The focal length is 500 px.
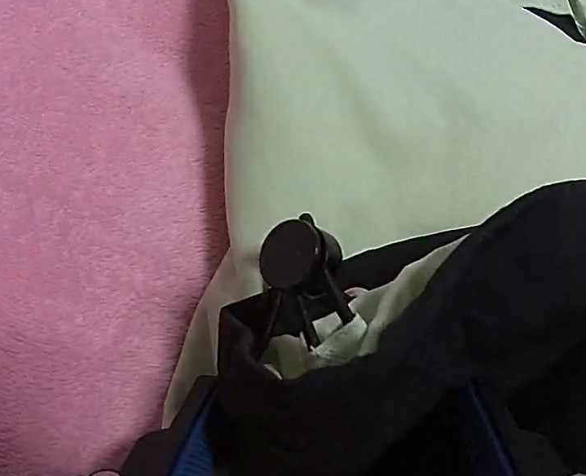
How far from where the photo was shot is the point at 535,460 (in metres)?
0.076

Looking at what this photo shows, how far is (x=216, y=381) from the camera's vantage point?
0.112 meters

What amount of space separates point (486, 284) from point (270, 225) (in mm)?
56

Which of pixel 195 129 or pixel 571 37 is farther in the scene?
pixel 571 37

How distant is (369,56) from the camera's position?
0.163 meters

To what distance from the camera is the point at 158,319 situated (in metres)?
0.120

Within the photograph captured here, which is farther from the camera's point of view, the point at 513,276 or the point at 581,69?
the point at 581,69

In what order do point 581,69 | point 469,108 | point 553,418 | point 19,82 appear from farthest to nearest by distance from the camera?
1. point 581,69
2. point 469,108
3. point 19,82
4. point 553,418

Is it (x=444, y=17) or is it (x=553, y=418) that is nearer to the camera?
(x=553, y=418)

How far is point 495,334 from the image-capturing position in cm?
11.0

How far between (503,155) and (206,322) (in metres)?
0.130

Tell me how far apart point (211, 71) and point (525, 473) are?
0.134m

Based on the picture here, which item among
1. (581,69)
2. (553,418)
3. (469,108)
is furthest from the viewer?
(581,69)

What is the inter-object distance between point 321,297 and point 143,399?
5.0 centimetres

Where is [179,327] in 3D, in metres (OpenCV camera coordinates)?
(-0.028, 0.022, 0.122)

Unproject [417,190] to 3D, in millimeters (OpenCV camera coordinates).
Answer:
(39, -15, 156)

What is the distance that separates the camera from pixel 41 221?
11.3 cm

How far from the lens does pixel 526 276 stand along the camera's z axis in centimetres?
11.1

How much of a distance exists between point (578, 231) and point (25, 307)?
0.450ft

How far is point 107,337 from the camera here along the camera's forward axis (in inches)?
4.45

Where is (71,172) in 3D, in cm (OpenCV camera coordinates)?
(-5.7, -1.7, 12.0)

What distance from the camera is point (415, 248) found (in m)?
0.134

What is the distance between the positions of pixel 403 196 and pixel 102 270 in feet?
0.297
